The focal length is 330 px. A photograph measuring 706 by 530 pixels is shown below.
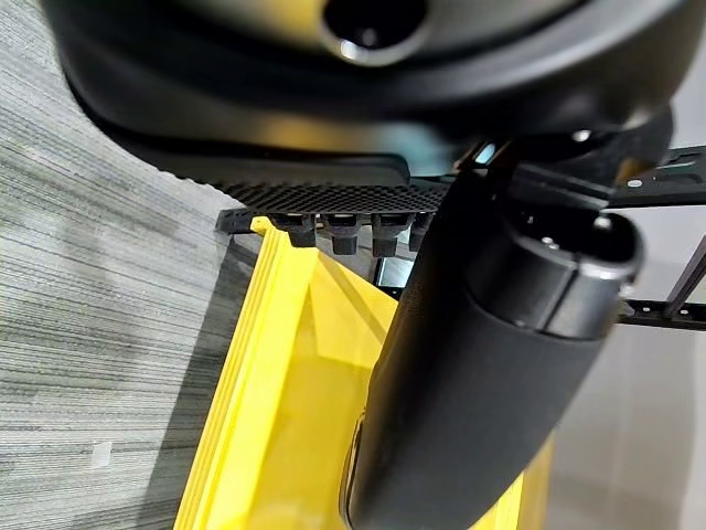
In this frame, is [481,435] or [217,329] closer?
[481,435]

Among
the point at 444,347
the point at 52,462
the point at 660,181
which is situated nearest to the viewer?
the point at 444,347

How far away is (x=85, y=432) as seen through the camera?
51.8 centimetres

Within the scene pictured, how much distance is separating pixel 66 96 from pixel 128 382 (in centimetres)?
44.8

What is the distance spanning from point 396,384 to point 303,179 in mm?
46

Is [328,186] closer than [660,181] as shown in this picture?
Yes

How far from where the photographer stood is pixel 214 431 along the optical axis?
0.48 meters

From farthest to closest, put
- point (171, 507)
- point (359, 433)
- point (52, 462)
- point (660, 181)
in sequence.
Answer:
point (171, 507)
point (52, 462)
point (660, 181)
point (359, 433)

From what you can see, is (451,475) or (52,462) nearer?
(451,475)

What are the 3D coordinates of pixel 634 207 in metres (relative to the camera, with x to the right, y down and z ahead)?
(0.284, -0.077, 0.352)

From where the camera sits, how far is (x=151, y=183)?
1.843 feet

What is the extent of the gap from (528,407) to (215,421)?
53.4cm

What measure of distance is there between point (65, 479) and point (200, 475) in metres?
0.23

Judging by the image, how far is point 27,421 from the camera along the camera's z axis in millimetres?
462

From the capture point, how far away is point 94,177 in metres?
0.50

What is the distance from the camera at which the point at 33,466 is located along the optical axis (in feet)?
1.54

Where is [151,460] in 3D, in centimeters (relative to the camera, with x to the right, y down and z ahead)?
(-39.2, 32.9, 59.8)

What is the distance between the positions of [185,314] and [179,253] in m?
0.12

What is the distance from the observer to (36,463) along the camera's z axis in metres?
0.47

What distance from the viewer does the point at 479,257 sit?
0.05m

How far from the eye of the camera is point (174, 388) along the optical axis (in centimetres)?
62.3

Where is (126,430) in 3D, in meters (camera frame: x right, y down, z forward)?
(-0.413, 0.257, 0.563)

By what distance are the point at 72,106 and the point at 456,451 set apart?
66.8cm
